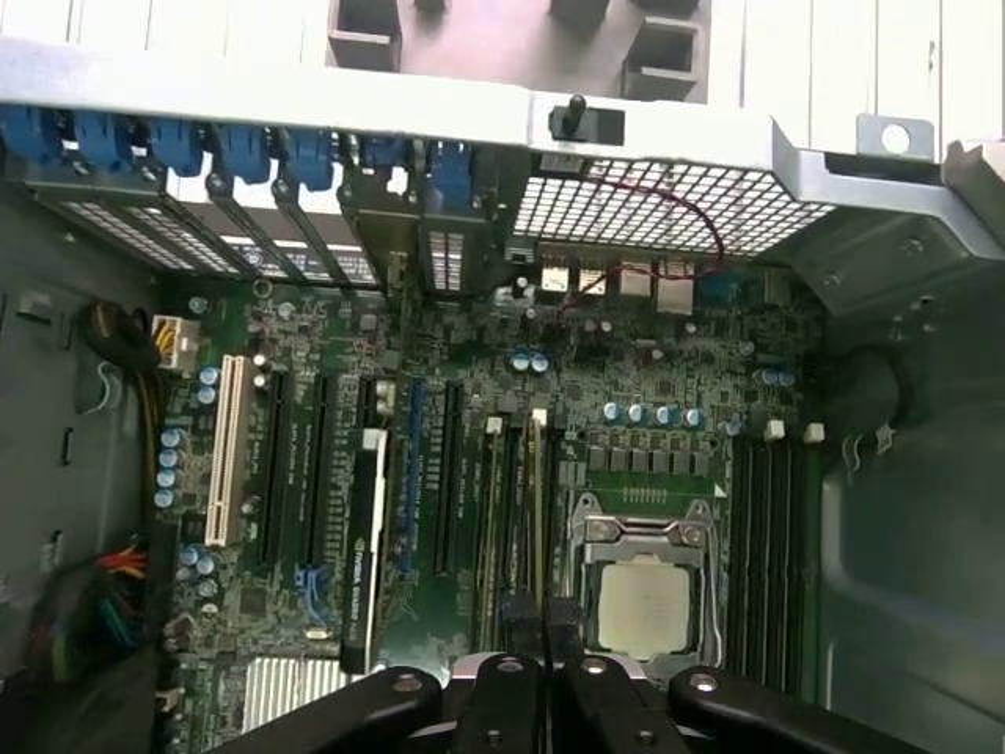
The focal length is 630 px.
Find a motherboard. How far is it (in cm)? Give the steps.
Position in the image: (308, 534)
Opposite edges: (158, 517), (732, 506)
Size in pixels = √((732 - 158)² + (517 - 506)²) = 574 px
Physical size ≈ 27.3 cm
Distance = focal length · physical size / size in pixels = 630 · 27.3 / 574 = 30.0 cm
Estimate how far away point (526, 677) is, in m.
0.106
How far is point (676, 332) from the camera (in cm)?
31.2
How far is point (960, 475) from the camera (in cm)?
22.6
